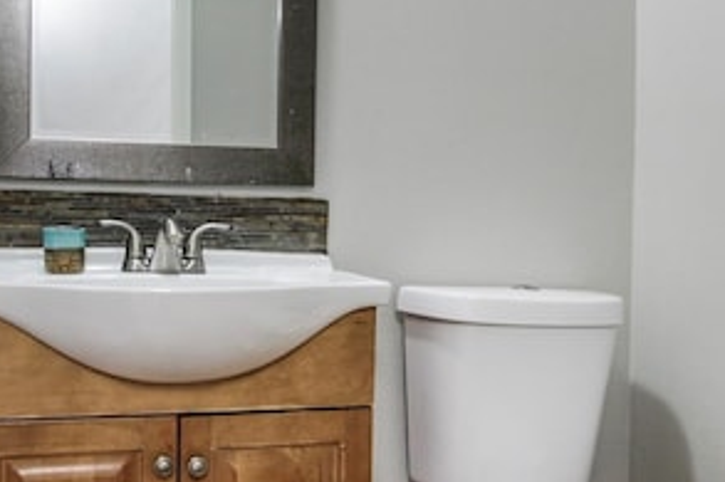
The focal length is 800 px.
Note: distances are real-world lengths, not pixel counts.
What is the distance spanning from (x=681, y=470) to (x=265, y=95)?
1.16 metres

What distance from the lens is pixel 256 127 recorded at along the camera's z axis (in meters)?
1.58

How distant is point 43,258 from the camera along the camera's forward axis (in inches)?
55.0

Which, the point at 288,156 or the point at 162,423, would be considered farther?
the point at 288,156

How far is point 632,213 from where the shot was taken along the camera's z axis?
1.89 m

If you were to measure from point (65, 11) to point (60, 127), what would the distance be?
8.7 inches

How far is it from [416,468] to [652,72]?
1006 millimetres

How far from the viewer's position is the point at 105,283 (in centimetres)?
120

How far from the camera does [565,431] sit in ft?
5.13

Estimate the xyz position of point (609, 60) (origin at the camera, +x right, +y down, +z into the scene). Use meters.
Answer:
(0.56, -0.42, 1.85)

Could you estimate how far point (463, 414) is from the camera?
154 centimetres

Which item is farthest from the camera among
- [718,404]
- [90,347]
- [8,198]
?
[718,404]

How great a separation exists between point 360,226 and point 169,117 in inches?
17.6

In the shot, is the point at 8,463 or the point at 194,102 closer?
the point at 8,463

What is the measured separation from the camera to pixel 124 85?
1496 millimetres

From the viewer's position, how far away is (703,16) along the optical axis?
1.68 metres

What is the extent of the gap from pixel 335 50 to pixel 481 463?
0.85 m

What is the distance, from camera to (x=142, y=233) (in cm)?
150

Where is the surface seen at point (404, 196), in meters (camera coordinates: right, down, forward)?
(0.08, -0.10, 1.69)

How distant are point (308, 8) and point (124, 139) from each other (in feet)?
1.48

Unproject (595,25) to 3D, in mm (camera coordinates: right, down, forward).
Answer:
(521, -491, 1835)

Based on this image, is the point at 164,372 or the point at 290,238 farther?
the point at 290,238

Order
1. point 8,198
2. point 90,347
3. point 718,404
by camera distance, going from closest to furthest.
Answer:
1. point 90,347
2. point 8,198
3. point 718,404
